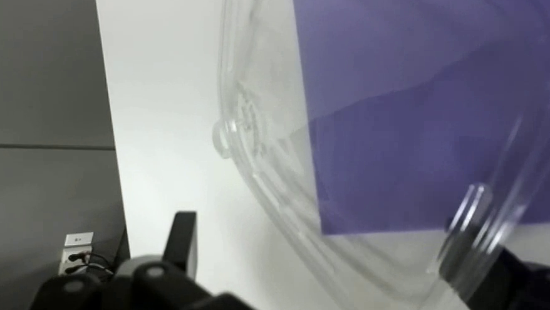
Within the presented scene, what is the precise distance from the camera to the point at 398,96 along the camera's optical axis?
198mm

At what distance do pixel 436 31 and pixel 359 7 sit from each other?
42 millimetres

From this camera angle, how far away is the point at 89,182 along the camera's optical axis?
1572 millimetres

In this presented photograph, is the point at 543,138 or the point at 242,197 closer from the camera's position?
the point at 543,138

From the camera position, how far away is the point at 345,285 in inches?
9.19

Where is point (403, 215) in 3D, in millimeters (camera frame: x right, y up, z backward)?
(53, -25, -196)

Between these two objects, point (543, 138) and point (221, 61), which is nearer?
point (543, 138)

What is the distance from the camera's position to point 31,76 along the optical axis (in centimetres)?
129.5

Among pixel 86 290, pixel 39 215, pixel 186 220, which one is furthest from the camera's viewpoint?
pixel 39 215

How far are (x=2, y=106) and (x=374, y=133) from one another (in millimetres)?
1399

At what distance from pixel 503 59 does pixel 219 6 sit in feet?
0.620

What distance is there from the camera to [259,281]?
27.5 centimetres

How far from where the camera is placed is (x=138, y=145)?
1.322 feet

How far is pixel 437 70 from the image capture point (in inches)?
7.25

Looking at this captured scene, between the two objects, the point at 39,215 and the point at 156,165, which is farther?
the point at 39,215

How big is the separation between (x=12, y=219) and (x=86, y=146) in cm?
37.5

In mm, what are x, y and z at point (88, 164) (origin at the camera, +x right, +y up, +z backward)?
(-640, -33, -1530)

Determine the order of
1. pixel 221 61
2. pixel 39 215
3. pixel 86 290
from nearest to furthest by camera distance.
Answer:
pixel 86 290
pixel 221 61
pixel 39 215

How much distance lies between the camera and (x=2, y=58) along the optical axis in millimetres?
1240

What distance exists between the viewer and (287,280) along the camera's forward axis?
0.834ft

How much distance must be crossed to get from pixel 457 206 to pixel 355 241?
0.184 ft

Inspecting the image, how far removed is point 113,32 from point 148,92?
0.340 feet

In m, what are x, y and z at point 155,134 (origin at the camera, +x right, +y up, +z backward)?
(-0.101, 0.017, -0.379)
